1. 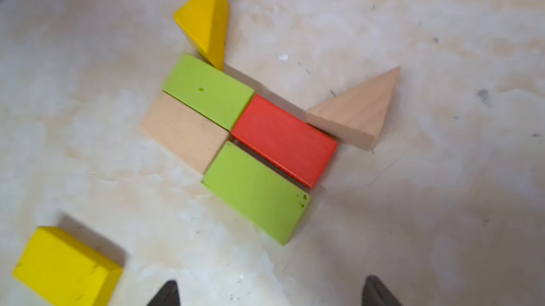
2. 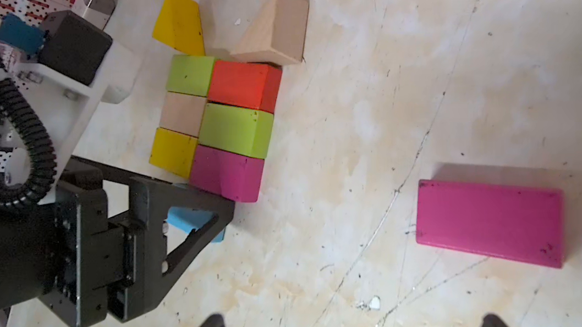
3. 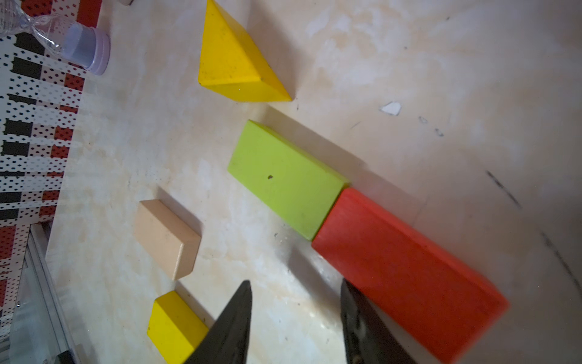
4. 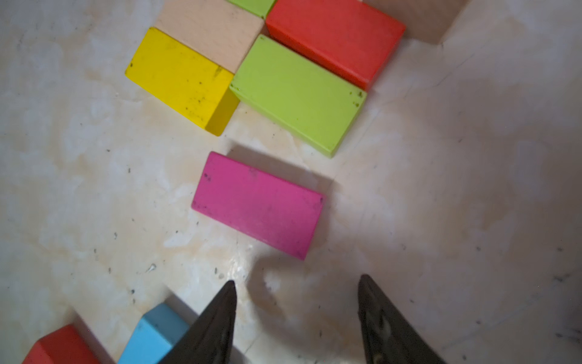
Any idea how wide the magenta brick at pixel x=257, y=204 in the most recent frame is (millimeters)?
28 mm
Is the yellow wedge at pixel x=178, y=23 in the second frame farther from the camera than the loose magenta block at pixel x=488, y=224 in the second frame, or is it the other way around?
The yellow wedge
